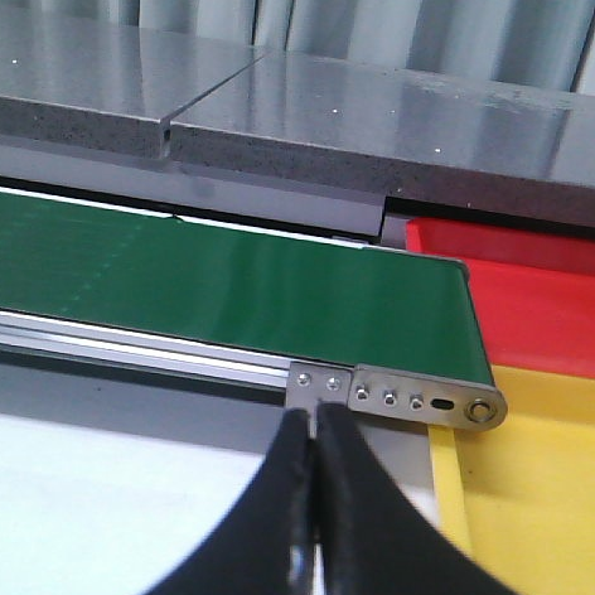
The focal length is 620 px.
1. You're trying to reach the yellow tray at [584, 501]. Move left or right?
right
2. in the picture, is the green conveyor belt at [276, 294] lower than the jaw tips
no
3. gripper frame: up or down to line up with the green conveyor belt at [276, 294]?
down
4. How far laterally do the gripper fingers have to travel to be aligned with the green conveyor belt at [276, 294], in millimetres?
left: 25 mm
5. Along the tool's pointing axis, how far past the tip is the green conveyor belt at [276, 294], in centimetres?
25.6 cm
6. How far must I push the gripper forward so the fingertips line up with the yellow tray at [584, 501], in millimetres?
188 mm
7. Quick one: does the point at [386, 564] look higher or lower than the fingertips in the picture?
lower
